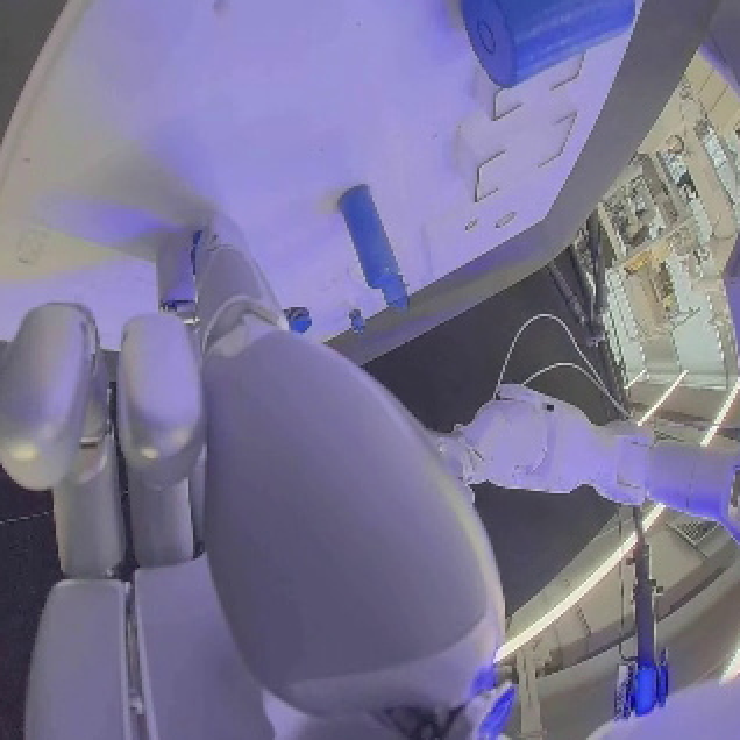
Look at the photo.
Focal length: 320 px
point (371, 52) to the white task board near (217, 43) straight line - 5 cm
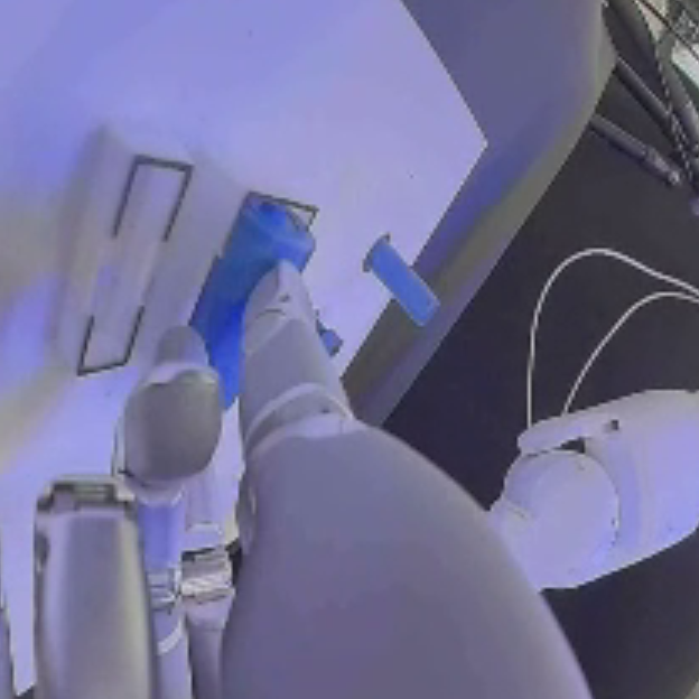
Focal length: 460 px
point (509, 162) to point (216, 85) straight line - 35 cm
